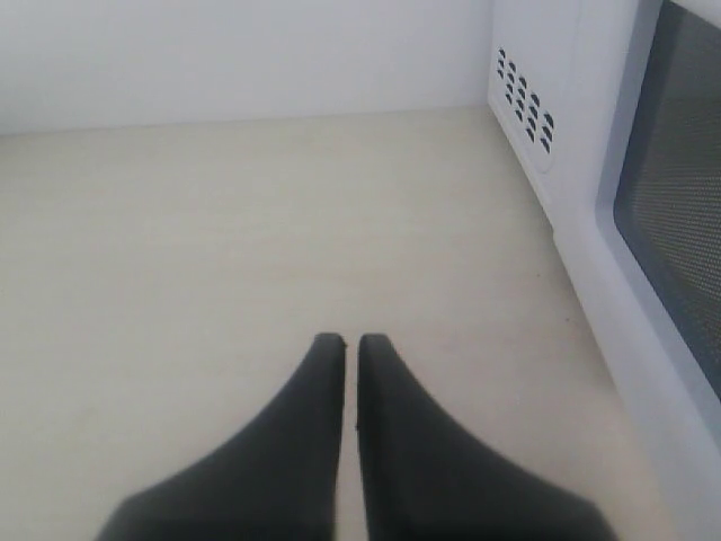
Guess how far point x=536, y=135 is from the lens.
42.1 cm
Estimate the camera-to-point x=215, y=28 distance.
54.3 cm
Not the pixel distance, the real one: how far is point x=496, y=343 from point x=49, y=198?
41.7 cm
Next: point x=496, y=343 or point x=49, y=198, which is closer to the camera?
Point x=496, y=343
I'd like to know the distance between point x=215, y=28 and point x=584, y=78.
36.4 cm
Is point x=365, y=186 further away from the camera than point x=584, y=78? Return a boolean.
True
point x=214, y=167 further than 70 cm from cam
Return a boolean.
False
